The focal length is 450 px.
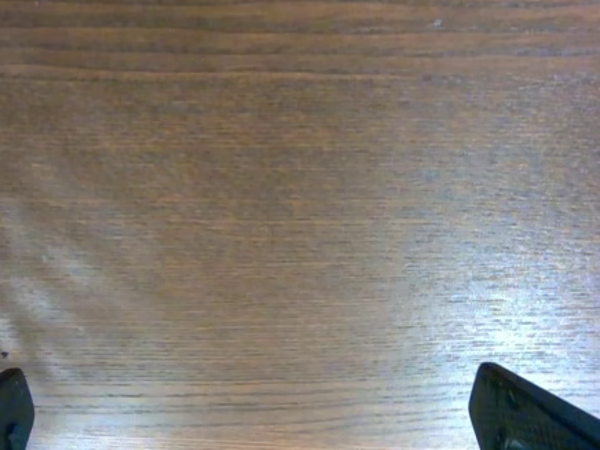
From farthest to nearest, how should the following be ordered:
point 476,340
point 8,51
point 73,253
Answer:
point 476,340, point 73,253, point 8,51

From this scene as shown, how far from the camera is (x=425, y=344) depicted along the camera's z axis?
201 millimetres

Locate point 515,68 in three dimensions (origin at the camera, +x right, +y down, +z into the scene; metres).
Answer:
(0.070, -0.052, 0.155)

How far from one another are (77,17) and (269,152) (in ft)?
0.254

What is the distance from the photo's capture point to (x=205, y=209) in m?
0.170

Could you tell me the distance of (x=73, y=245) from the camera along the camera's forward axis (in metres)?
0.174

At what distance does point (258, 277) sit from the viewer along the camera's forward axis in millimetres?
184

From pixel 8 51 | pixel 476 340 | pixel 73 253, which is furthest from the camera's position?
pixel 476 340

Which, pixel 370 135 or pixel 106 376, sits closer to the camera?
pixel 370 135

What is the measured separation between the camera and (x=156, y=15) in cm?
14.2

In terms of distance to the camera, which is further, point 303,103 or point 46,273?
point 46,273

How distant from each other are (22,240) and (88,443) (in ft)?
0.393

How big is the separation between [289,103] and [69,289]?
12.1 centimetres

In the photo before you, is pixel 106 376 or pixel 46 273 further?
pixel 106 376

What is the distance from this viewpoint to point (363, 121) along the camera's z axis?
0.523ft

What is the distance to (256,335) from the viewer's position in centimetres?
19.6

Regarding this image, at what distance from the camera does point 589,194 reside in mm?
175

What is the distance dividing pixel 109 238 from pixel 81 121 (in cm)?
4.7

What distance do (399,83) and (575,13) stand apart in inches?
2.20

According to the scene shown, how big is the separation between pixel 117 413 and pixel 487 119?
21.0 cm

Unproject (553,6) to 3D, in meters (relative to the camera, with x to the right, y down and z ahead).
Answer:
(0.078, -0.068, 0.148)

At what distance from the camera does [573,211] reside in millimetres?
177

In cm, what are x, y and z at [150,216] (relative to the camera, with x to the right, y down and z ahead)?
(-5.9, -0.3, 17.1)
